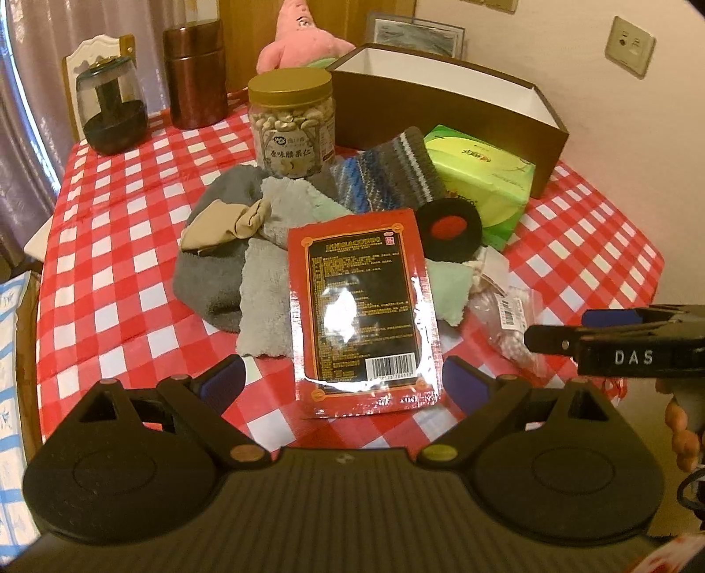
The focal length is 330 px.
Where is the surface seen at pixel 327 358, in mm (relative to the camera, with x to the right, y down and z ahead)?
(-13, 58, 239)

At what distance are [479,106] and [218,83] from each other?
42.9cm

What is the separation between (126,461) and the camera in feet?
0.15

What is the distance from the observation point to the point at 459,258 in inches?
12.38

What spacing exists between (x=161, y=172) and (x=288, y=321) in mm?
329

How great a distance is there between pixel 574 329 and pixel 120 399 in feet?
0.69

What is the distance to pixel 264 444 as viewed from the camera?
210 mm

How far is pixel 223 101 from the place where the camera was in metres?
0.50

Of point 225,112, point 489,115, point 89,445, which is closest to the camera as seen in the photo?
point 89,445

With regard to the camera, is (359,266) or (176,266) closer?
(359,266)

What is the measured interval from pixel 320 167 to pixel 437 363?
0.25 m

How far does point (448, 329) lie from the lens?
28.2 cm

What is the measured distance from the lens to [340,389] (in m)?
0.23

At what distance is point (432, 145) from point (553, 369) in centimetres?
25.9

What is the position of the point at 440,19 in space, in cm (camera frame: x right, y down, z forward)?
(23.9, -64.8, 60.4)

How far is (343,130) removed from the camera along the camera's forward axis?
0.44 m

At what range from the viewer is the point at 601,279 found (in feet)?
1.08

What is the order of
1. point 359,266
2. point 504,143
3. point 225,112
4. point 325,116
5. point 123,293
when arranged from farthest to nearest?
point 225,112 > point 504,143 > point 325,116 > point 123,293 > point 359,266

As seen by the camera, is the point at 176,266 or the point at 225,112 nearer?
the point at 176,266

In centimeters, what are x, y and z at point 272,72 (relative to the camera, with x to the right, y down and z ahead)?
(-8.4, -24.3, 32.4)

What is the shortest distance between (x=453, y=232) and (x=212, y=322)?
0.782 ft

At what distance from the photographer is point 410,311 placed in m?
0.24

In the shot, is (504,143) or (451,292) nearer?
(451,292)
